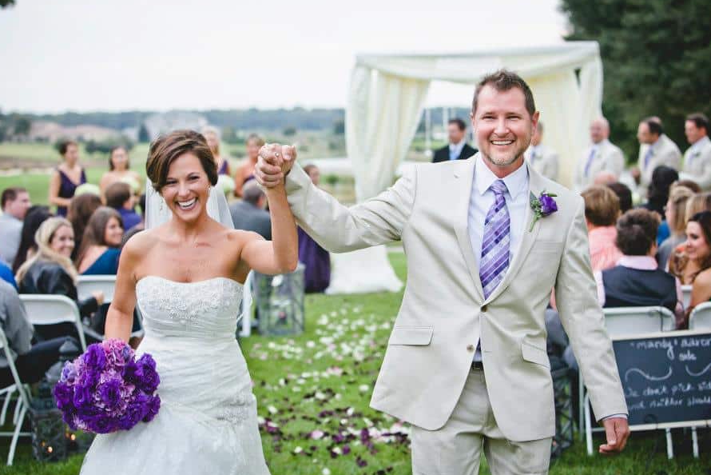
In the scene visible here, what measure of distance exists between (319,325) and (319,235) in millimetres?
6627

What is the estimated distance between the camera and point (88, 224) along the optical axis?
22.6 feet

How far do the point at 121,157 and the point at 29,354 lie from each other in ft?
18.4

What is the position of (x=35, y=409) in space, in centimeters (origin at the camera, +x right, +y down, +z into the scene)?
(-220, 118, 511)

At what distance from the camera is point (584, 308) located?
2.92 m

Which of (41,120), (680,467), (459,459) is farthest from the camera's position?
(41,120)

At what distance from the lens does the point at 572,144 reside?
36.7 feet

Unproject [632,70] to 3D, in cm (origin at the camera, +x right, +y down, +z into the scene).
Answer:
(1048, -631, 2784)

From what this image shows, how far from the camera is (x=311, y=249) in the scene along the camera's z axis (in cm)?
1181

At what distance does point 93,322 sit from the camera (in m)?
6.31

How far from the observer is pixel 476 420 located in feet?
9.35

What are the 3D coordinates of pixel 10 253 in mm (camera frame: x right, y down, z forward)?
(-3876, 184, 8360)

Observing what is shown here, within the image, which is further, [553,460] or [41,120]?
[41,120]

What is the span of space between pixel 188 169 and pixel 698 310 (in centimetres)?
362

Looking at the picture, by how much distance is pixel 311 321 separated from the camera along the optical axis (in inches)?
376

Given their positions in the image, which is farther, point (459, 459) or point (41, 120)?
point (41, 120)

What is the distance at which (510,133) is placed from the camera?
9.40ft

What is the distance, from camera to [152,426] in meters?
3.05

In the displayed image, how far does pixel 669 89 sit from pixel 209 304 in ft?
89.7

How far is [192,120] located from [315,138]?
2753mm

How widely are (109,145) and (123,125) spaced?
4.60 feet

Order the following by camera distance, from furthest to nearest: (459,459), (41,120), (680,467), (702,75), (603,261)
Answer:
(702,75), (41,120), (603,261), (680,467), (459,459)

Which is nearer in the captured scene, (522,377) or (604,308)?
(522,377)
